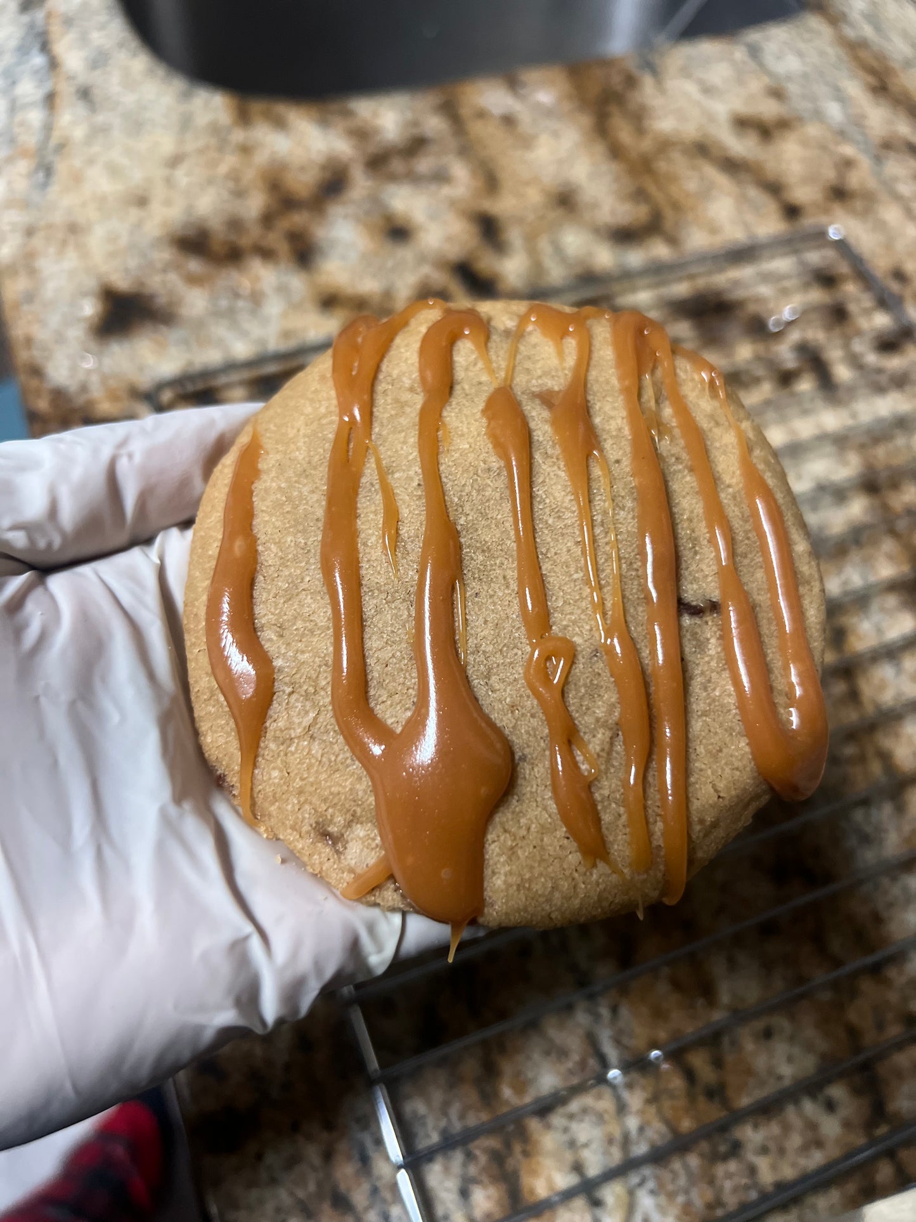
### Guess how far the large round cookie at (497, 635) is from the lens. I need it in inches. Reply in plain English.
Around 6.8 inches.

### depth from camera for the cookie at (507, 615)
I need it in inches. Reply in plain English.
6.9 inches or so.

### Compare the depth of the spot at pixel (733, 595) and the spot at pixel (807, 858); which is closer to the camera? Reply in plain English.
The spot at pixel (733, 595) is closest.

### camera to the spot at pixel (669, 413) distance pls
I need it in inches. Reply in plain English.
It's 7.6 inches away.

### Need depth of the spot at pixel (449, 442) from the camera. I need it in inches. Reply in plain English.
Roughly 7.3 inches from the viewpoint.

